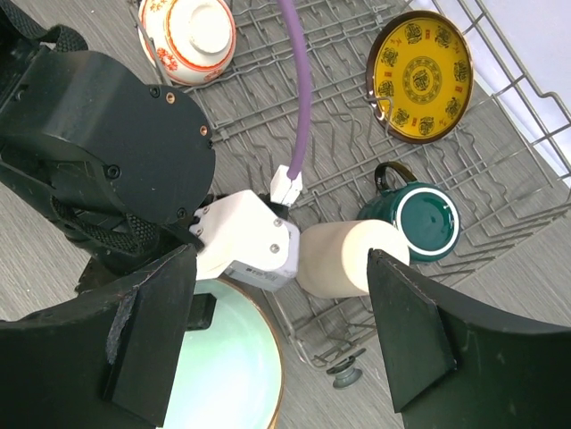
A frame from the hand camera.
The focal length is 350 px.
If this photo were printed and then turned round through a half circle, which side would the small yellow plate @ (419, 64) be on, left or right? left
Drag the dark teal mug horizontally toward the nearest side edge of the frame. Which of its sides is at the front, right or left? right
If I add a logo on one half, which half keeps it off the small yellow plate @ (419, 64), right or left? left
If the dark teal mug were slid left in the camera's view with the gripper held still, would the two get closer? yes
